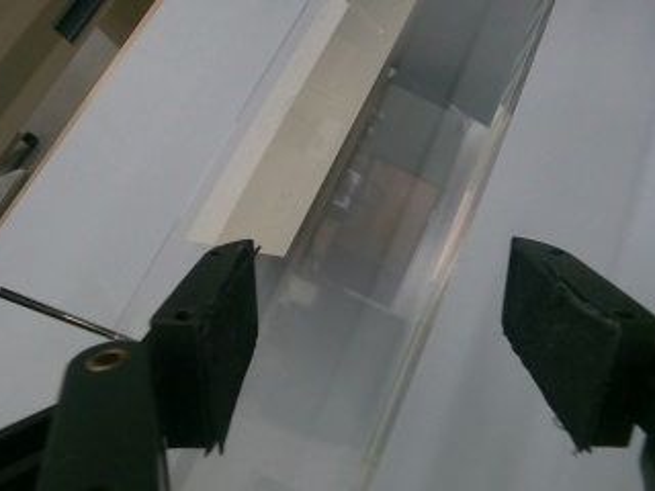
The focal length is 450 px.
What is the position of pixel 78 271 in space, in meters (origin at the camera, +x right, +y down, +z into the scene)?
(-0.182, 0.019, 0.327)

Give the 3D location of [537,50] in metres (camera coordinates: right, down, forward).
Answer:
(0.112, -0.105, 0.234)

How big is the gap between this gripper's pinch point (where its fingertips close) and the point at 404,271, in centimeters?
10.0

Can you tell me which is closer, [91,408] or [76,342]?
[91,408]

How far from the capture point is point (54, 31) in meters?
1.287

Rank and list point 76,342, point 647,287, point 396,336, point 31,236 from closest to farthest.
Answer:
1. point 647,287
2. point 396,336
3. point 76,342
4. point 31,236

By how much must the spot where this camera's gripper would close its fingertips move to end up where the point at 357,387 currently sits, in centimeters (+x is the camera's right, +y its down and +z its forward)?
(0.1, 5.5, 8.2)

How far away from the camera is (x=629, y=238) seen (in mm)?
174

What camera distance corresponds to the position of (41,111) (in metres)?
1.994

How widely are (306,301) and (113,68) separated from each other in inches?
14.84

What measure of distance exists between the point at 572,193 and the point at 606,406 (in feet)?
0.478

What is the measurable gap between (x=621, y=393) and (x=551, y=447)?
104 millimetres

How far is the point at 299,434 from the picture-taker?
0.197m

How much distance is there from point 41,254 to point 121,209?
0.085 m

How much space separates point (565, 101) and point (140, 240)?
0.897ft

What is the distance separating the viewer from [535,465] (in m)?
0.154

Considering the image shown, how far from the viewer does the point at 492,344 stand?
179 mm

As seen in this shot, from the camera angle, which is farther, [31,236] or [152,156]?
[31,236]

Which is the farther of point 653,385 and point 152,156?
point 152,156

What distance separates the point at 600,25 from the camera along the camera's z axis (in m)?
0.223

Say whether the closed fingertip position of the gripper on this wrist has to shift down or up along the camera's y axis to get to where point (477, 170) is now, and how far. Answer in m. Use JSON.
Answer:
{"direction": "up", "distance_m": 0.044}

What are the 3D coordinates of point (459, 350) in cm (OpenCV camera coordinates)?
(5.5, 4.4, 18.3)

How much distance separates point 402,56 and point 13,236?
0.363m

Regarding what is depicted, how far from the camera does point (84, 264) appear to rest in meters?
0.327

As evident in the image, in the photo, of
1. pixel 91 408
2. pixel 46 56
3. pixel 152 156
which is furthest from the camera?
pixel 46 56

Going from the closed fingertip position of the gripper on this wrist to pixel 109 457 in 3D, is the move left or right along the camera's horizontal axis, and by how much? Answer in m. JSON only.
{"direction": "left", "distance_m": 0.036}

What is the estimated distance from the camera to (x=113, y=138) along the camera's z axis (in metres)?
0.392
